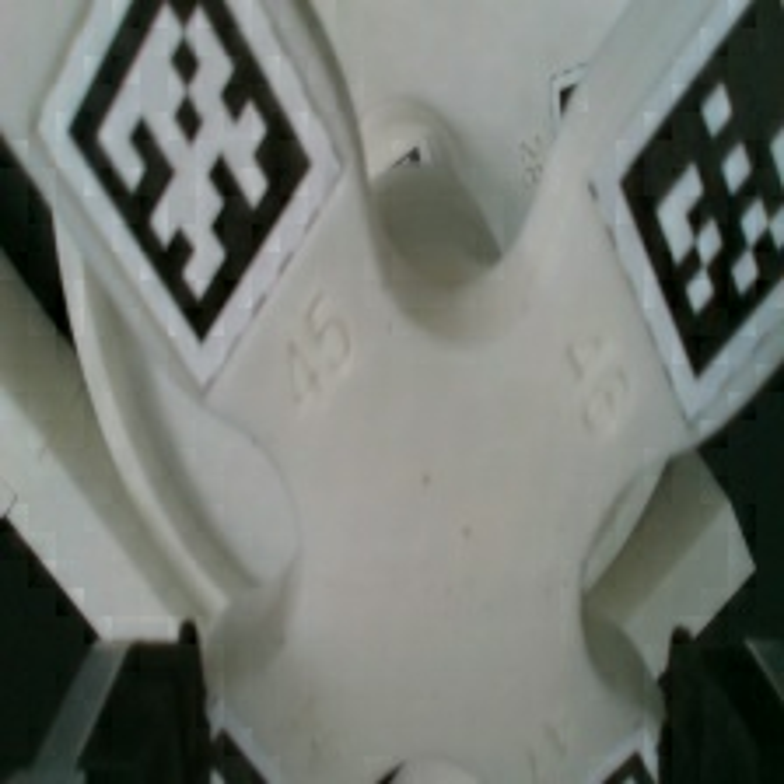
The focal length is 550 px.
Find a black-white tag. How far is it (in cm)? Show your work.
Pixel: (197, 148)
Endpoints: (96, 225), (305, 97)
Size in pixels = √((305 − 96)² + (225 − 97)²) = 245 px
Physical size ≈ 2.6 cm
Distance = focal length × physical size ÷ size in pixels = 550 × 2.6 ÷ 245 = 5.8 cm
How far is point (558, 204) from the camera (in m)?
0.069
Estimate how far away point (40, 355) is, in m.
0.170
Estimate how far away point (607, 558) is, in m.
0.195
